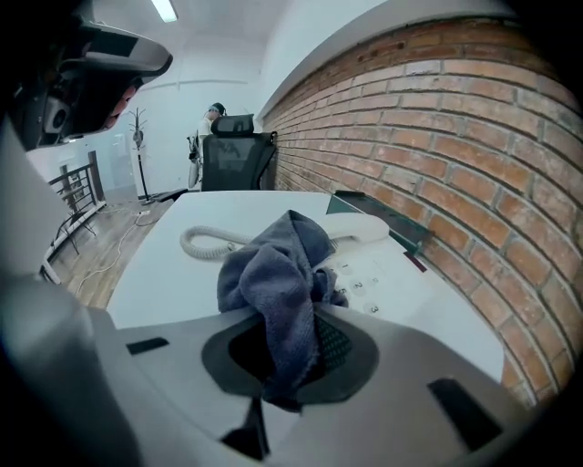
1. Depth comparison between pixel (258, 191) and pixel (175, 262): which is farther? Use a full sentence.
Comparing pixel (175, 262) and pixel (258, 191), the more distant object is pixel (258, 191).
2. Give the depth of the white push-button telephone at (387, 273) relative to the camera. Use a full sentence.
The distance from the camera to the white push-button telephone at (387, 273) comes out to 139 mm.
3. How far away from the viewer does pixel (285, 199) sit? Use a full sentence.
In camera coordinates, pixel (285, 199) has a depth of 486 mm.
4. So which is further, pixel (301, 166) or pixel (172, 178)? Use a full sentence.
Looking at pixel (301, 166) and pixel (172, 178), the one further back is pixel (172, 178).
